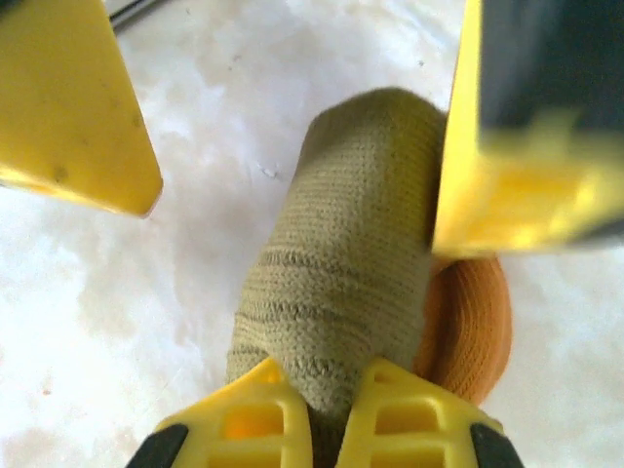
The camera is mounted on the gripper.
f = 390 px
Can you tell if the spot at (80, 56) is more than 200 millimeters away from the camera? No
Can you tell if the spot at (271, 375) is more than 60 millimeters away from the camera? Yes
Can you tell if the spot at (355, 364) is more than 40 millimeters away from the camera? Yes
Can you tell if the spot at (64, 136) is more than 200 millimeters away from the camera? No
Can you tell if the spot at (19, 170) is more than 40 millimeters away from the camera? Yes
